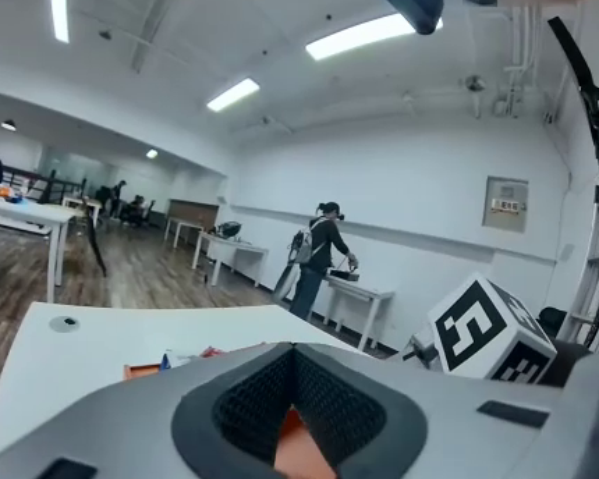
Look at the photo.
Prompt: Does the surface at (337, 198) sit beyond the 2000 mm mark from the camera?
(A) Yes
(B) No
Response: (A)

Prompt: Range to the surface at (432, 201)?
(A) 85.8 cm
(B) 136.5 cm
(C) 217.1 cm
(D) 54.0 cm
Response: (C)

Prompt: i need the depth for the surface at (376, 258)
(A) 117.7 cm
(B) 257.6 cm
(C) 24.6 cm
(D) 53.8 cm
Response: (B)

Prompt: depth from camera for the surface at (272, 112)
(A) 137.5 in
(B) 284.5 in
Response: (A)

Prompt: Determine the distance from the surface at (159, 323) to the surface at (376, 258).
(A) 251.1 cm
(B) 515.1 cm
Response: (A)

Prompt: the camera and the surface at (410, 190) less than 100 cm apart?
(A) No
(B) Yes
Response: (A)

